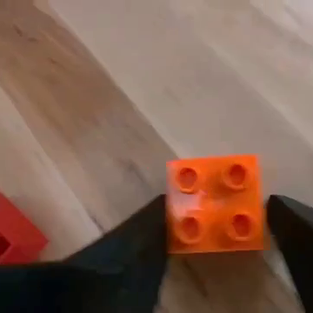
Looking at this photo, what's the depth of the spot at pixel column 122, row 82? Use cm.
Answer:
Roughly 13.3 cm
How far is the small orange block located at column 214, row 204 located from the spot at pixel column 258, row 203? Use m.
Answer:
Roughly 0.014 m
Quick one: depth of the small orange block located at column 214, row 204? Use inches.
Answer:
Roughly 3.6 in
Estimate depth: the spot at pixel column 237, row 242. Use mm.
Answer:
Roughly 86 mm
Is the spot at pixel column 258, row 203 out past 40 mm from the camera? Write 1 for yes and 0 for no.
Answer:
1
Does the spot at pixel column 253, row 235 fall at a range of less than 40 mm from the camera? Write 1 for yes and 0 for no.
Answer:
0
